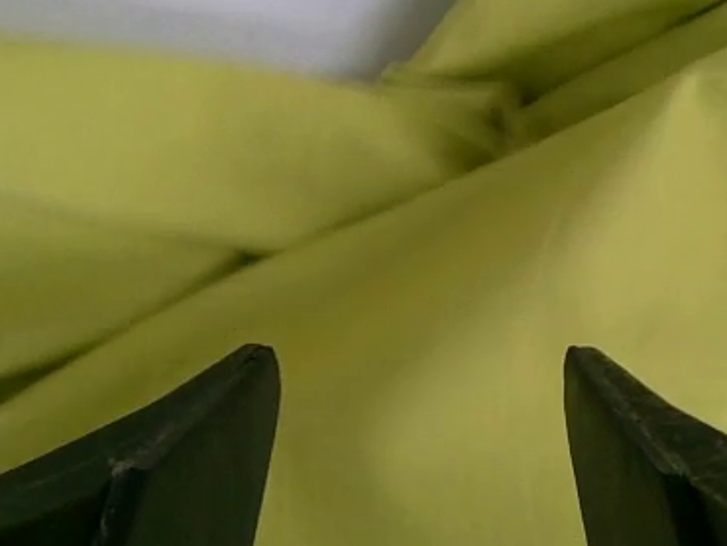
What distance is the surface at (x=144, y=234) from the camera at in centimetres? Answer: 25.4
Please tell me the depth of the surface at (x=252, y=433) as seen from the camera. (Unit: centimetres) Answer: 13.0
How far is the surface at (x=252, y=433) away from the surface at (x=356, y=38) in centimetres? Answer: 16.9
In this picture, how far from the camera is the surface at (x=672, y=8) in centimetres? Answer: 27.8
